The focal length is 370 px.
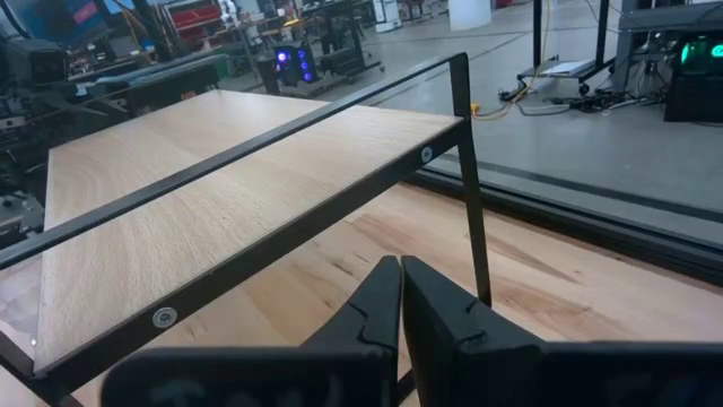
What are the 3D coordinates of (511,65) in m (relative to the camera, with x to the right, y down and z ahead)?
(1.445, -1.360, 3.530)

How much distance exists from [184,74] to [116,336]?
1.08m

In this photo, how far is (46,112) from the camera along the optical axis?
0.45m

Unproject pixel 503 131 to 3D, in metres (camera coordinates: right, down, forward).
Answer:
(0.973, -0.507, 2.519)

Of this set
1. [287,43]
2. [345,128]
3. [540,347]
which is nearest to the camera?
[540,347]

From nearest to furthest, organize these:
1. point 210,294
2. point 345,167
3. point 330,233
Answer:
point 210,294 → point 345,167 → point 330,233

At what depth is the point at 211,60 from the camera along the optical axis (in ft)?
3.52

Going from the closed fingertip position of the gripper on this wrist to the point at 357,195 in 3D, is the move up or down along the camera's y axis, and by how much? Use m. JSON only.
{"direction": "up", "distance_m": 0.023}

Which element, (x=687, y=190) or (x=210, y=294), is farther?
(x=687, y=190)

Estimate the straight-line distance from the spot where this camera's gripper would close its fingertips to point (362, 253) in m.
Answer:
0.24

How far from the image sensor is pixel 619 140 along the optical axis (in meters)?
2.04

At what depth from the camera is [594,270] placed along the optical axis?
0.912 ft

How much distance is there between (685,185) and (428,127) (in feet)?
6.49

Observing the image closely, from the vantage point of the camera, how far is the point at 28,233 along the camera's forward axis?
562 mm

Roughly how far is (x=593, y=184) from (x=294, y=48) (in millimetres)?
3603

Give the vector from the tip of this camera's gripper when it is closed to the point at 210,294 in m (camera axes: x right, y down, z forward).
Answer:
(-0.065, 0.013, 0.020)

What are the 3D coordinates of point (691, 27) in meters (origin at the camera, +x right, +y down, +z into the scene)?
(1.761, -0.947, 1.938)

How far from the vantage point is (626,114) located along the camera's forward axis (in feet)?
7.50

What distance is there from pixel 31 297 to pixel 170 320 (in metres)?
0.44

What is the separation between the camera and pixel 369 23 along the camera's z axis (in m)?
4.50

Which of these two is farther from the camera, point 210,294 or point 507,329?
point 210,294

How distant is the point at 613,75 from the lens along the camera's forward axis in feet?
7.87

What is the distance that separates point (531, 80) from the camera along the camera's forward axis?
10.148 ft

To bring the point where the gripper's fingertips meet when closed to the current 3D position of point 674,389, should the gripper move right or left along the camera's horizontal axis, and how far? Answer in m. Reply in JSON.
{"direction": "right", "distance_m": 0.020}

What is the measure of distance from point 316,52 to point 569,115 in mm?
3026

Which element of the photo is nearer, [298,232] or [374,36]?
[298,232]

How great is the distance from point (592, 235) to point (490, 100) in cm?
294.3
